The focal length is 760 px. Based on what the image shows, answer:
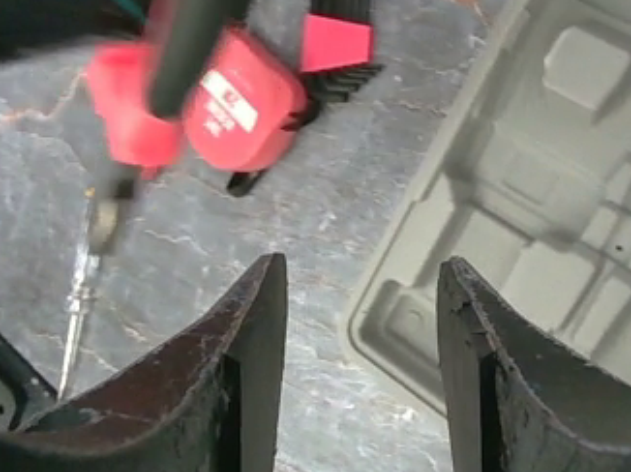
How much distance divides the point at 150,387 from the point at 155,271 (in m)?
0.336

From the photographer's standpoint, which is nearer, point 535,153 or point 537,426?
point 537,426

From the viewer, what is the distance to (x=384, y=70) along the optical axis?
0.337 m

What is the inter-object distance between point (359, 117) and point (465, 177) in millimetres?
67

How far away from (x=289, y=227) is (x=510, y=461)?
0.983ft

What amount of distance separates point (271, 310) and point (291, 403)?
258 millimetres

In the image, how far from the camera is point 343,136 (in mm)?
350

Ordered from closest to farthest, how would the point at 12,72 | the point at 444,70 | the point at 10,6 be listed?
1. the point at 10,6
2. the point at 444,70
3. the point at 12,72

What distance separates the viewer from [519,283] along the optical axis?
28.8 cm

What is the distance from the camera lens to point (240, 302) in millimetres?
118

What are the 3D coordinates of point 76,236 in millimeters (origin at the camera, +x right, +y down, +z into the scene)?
(-137, 0, 450)

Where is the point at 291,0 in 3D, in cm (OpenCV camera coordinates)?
(-1.1, -11.5, 36.4)

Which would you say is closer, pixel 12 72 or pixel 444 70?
pixel 444 70

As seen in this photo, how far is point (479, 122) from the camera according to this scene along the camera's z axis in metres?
0.296

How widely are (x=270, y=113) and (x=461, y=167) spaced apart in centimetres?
9.5

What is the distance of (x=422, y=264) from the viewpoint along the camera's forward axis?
0.307 m

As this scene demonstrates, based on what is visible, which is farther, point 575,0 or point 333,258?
point 333,258

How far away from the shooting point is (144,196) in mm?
419

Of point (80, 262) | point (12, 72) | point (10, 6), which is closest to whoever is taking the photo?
point (10, 6)

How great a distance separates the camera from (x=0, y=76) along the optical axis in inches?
19.04

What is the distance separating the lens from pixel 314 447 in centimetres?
36.5

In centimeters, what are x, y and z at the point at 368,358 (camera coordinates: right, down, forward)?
(2.3, 5.2, 33.0)

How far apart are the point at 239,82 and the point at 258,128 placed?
0.026 m
